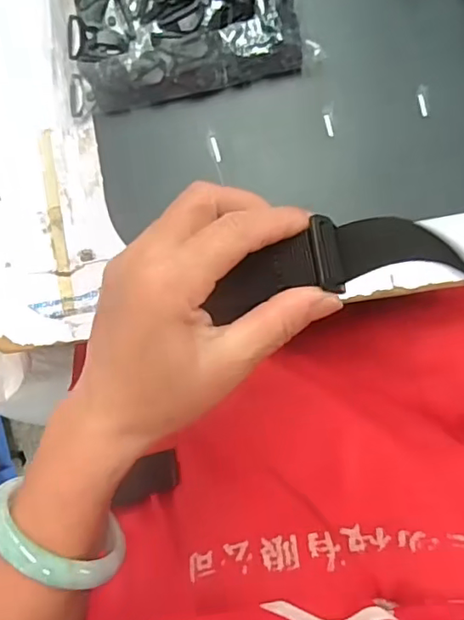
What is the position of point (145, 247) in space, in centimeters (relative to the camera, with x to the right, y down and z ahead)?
(-3.7, -2.6, 23.3)

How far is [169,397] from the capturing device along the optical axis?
0.753ft

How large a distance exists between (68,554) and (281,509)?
11.2cm

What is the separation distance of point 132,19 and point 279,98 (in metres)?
0.119

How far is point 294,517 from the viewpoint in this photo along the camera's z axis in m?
0.291

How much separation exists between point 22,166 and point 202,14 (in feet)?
0.542

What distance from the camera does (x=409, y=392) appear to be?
1.334ft

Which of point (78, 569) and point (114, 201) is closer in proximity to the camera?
point (78, 569)

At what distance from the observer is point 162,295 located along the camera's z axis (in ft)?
0.716

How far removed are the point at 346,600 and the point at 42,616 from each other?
0.476 feet

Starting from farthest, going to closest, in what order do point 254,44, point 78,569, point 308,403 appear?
point 254,44 > point 308,403 > point 78,569

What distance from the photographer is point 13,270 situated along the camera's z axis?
0.391 metres

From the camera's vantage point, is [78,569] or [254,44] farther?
[254,44]

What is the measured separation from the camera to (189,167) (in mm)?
392

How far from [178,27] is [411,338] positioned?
11.13 inches

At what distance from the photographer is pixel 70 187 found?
1.294ft

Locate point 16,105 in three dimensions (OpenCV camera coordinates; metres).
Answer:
(-0.156, -0.148, 0.401)

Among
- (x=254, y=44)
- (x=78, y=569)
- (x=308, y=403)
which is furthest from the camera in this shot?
(x=254, y=44)

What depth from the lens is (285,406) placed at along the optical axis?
34.0 cm

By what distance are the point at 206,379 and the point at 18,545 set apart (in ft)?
0.395

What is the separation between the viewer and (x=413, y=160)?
1.288ft

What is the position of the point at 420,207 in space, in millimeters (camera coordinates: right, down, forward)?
(126, -68, 390)

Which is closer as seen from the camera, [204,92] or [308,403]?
[308,403]
